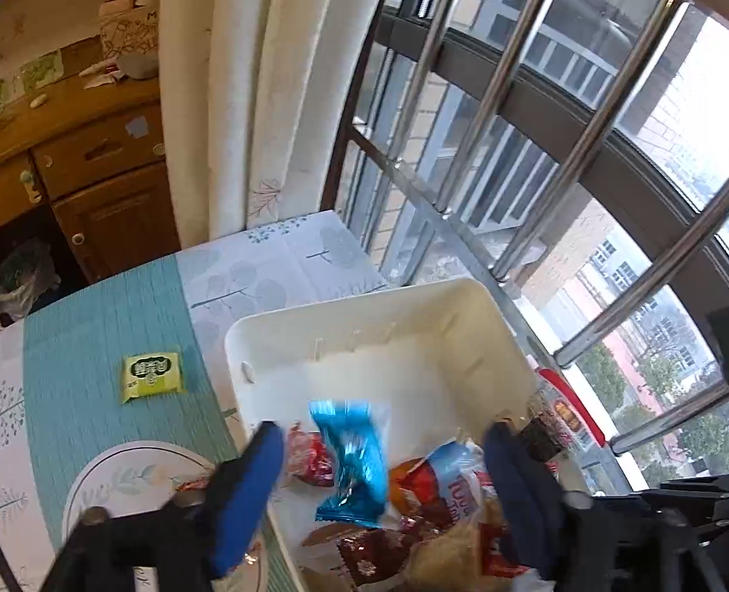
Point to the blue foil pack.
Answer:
(350, 460)

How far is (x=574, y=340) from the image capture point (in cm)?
30.7

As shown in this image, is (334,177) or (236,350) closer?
(236,350)

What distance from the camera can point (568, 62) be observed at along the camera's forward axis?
0.780 ft

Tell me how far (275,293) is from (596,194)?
0.344 meters

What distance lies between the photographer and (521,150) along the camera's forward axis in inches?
12.86

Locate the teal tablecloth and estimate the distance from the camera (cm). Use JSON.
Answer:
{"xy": [75, 350], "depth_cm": 29.5}

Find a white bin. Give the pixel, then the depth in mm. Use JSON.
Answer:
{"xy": [475, 315], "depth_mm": 354}

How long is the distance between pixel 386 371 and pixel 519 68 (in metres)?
0.346

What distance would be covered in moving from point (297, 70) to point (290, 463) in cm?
33.3

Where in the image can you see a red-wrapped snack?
[191,486]

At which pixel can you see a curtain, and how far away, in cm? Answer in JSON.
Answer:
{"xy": [249, 84], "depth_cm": 26.7}

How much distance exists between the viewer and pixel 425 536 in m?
0.203

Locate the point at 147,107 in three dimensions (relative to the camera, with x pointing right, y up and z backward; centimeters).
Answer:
(-44.9, 40.6, -56.6)

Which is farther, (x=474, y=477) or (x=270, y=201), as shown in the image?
(x=270, y=201)

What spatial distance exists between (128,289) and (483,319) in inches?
15.64

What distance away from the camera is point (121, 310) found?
33.6cm

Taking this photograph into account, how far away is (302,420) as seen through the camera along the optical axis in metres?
0.310

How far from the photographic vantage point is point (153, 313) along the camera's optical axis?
1.129 ft

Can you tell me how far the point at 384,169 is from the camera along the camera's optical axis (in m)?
0.507

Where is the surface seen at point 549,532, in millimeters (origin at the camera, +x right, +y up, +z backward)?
(43, -53, -61)

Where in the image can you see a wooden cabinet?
(35,194)
